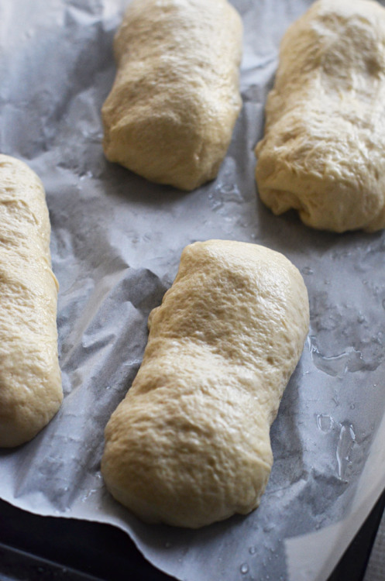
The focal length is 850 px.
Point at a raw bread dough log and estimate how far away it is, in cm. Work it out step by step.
Position in the image: (209, 386)
Edge pixels: (163, 521), (258, 247)
Span in the image = sqrt((258 - 163)**2 + (521 - 247)**2) = 290 px
True span ~ 13.0 cm
Distance from the camera = focal length * true span / span in the image = 850 * 13.0 / 290 = 38.1 cm
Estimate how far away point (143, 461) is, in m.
0.361
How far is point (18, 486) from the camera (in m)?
0.373
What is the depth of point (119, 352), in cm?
42.9
